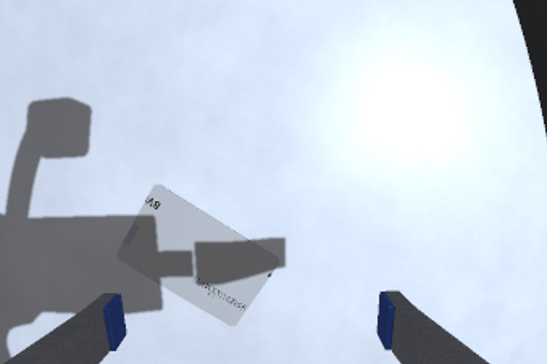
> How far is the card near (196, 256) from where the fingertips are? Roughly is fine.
Approximately 0.10 m.
